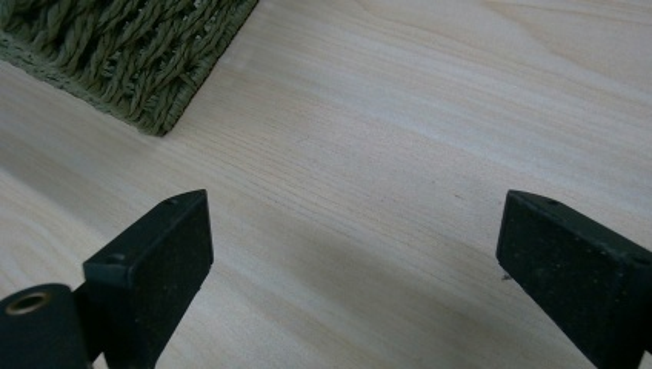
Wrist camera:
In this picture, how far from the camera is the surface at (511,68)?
0.135 m.
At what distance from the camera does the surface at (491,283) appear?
0.113 m.
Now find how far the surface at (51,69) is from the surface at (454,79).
0.148 m.
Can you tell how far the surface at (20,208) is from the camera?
0.164 m.
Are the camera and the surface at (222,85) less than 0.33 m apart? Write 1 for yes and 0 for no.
1
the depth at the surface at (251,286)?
0.129 m.
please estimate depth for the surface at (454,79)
0.138 m.
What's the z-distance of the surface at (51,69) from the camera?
0.112 m.
